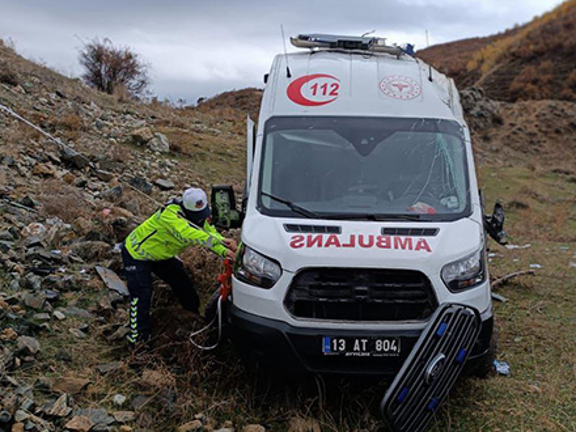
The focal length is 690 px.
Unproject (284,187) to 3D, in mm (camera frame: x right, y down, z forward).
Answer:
(-24, -225, 5502)

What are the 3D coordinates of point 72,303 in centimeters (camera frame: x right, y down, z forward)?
(-188, 76, 616)

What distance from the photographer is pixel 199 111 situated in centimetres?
2279

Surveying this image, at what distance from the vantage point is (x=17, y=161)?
9395 millimetres

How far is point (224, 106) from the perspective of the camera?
2762 centimetres

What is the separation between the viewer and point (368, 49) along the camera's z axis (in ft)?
24.9

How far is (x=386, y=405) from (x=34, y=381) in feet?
7.96

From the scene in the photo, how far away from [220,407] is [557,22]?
47.7 meters

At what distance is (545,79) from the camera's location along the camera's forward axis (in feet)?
135

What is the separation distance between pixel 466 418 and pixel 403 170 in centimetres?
201

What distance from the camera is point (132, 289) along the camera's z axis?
5.71m

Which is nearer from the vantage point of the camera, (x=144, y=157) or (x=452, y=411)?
(x=452, y=411)

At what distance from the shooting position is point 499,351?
21.4 feet

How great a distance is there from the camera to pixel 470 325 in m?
4.63

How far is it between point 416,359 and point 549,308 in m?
4.29

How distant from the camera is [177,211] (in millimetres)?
5612

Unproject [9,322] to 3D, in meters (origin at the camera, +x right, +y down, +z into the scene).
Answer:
(-2.17, 0.83, 5.54)

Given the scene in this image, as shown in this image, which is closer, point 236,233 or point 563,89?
point 236,233

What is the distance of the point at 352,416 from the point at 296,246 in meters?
1.38

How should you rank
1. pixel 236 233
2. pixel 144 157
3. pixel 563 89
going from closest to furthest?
pixel 236 233
pixel 144 157
pixel 563 89

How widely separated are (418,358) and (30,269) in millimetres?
3883

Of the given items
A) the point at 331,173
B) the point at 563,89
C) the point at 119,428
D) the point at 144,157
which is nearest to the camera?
the point at 119,428

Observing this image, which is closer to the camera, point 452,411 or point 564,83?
point 452,411
